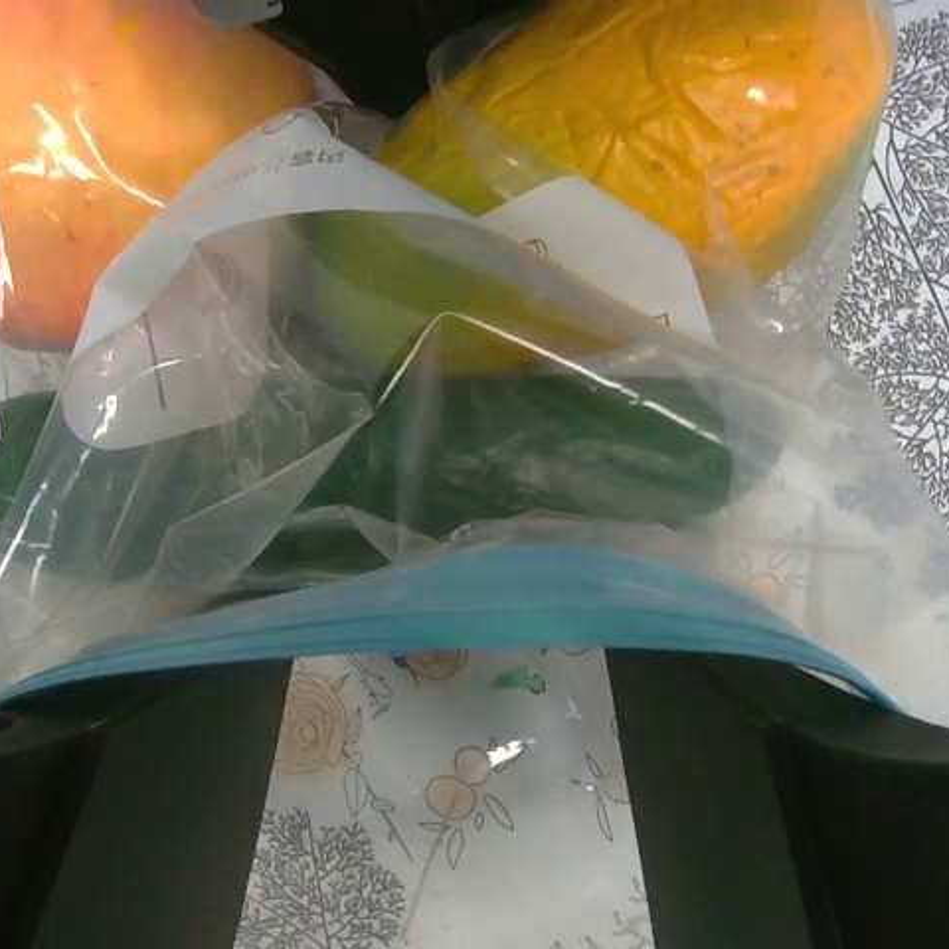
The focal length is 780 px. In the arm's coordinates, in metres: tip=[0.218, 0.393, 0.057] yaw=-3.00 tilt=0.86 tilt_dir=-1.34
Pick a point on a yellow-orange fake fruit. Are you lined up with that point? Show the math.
Yellow-orange fake fruit: at (724, 113)
Where the gripper would land if it went straight down: (448, 583)
Error right in the picture ≈ 0.048 m
Error up in the picture ≈ 0.081 m
Picture right, in the arm's axes = (cos(yaw), sin(yaw)) = (cos(-3.00), sin(-3.00)) = (-0.990, -0.141)
Picture up, in the arm's axes = (-sin(yaw), cos(yaw)) = (0.141, -0.990)
Move = error right × picture right + error up × picture up = 0.048 × (-0.990, -0.141) + 0.081 × (0.141, -0.990) = (-0.036, -0.087) m
Target = tip + move = (0.218, 0.393) + (-0.036, -0.087) = (0.182, 0.306) m
Length of the move = √((-0.036)² + (-0.087)²) = 0.094 m
Lined up (within 0.02 m)? 0.094 ≥ 0.02, so no
